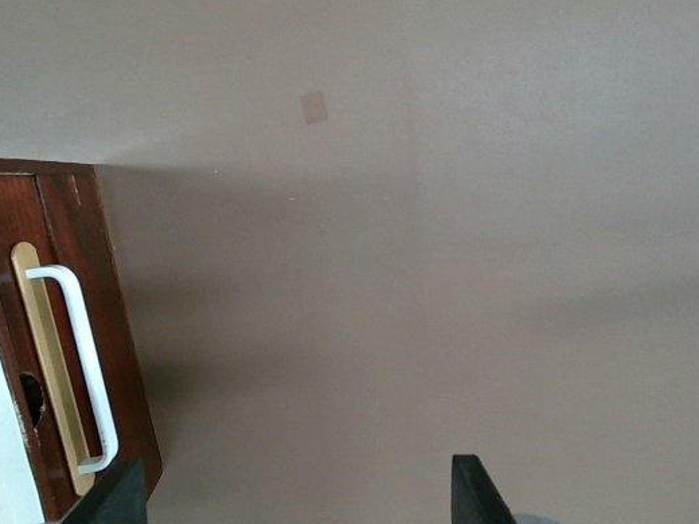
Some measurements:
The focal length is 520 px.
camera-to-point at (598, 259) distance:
57cm
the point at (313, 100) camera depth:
53cm
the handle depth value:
41cm
